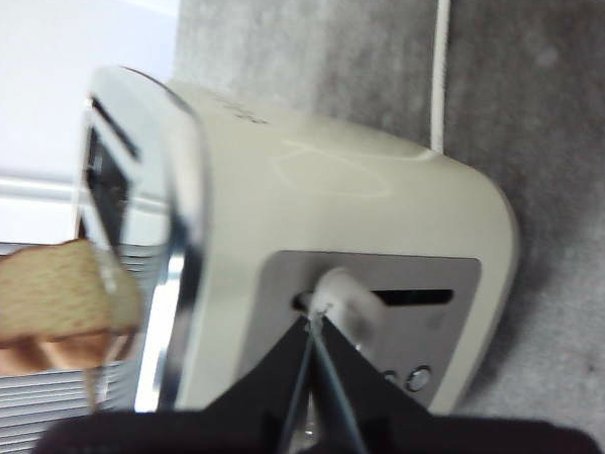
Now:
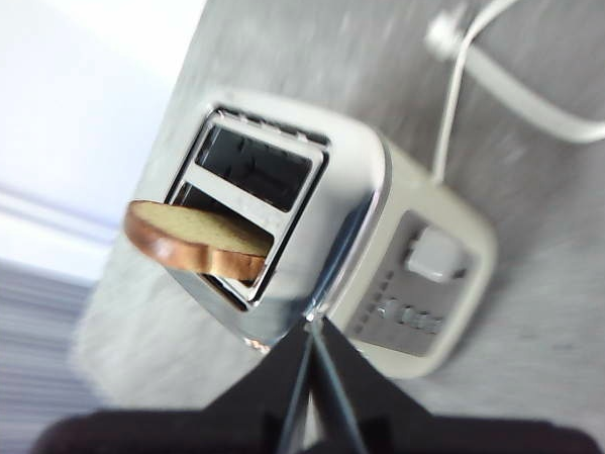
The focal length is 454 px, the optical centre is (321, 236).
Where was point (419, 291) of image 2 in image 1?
hidden
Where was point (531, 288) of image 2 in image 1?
[585, 289]
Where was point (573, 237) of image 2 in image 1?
out of view
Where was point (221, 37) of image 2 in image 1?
out of view
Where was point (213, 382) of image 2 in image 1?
hidden
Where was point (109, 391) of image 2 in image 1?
hidden
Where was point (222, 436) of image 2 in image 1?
on the gripper
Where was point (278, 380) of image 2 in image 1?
on the gripper
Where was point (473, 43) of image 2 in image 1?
out of view
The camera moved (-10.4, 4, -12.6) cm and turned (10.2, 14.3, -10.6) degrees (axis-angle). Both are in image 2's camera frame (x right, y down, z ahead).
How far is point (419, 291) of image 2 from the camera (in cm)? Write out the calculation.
Match in image 1: hidden, so can't triangulate
Depth ≈ 29.4 cm
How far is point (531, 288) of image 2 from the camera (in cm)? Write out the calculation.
Match in image 1: (585, 289)
Lens distortion: small
Without the rotation = (585, 289) rotated by (-10.2, -14.3, 10.6) degrees = (438, 399)
Disparity in y = 399 - 288 = 111 px
Pixels from centre = 399 - 236 = 163 px
Depth = (focal length × move down - pixels from centre × move ahead) / disparity = (454 × 4 - 163 × (-12.6)) / 111 = (1816 - (-2053.8)) / 111 = 3869.8 / 111 = 34.9 cm
